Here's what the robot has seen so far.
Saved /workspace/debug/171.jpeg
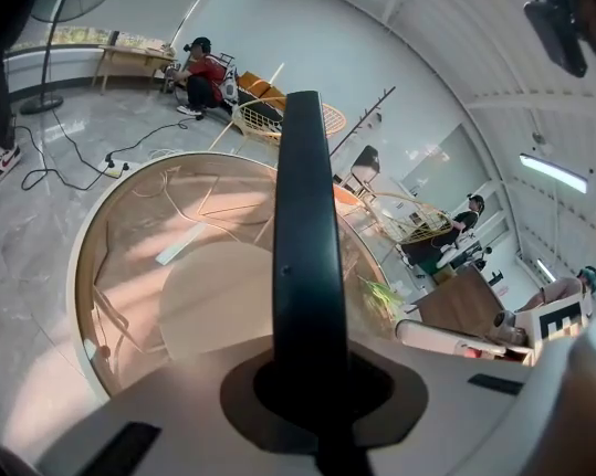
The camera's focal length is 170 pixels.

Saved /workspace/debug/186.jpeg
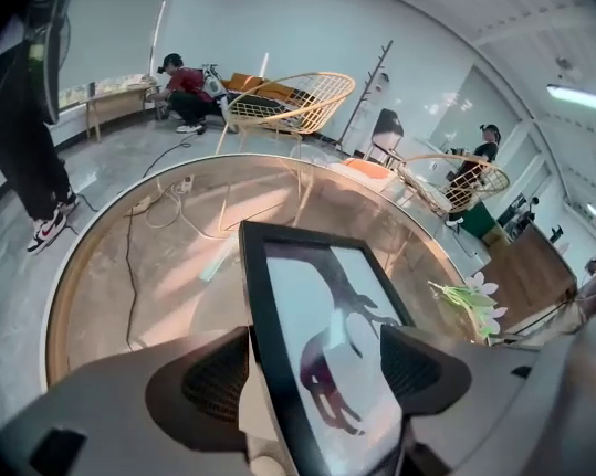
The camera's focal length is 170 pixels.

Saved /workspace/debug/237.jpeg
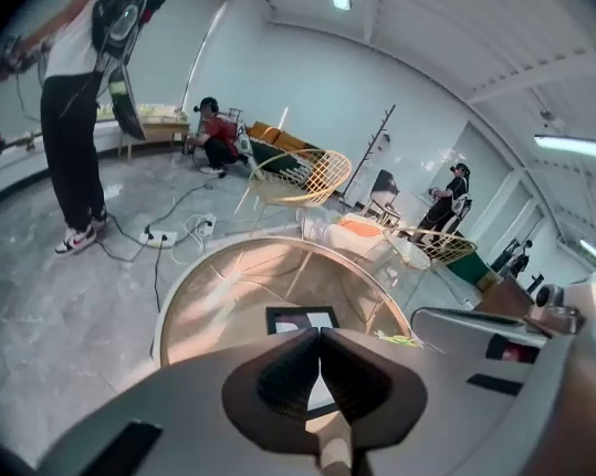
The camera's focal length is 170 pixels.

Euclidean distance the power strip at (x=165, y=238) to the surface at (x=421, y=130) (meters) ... 3.59
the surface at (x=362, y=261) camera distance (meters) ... 1.17
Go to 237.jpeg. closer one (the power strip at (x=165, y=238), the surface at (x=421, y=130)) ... power strip at (x=165, y=238)
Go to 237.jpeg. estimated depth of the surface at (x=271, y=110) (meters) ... 2.71
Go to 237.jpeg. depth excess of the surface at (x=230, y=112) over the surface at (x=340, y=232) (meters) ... 1.75
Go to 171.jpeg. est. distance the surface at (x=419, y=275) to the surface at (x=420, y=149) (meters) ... 2.31
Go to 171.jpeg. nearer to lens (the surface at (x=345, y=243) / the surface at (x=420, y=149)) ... surface at (x=345, y=243)
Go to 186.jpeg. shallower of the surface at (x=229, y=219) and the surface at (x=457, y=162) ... surface at (x=229, y=219)
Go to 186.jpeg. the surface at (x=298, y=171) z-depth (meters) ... 0.38
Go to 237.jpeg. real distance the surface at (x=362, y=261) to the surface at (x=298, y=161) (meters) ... 1.88
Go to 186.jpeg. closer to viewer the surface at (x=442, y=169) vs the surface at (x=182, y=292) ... surface at (x=182, y=292)
